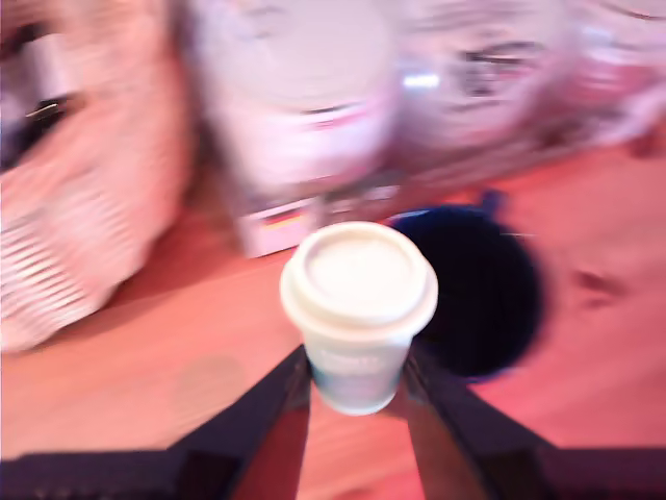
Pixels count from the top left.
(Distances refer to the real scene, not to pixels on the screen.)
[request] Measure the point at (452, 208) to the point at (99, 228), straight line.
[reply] 16.1 centimetres
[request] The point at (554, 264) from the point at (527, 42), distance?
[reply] 13.6 centimetres
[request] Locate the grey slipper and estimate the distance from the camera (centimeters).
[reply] I can't tell, because I don't see any grey slipper.
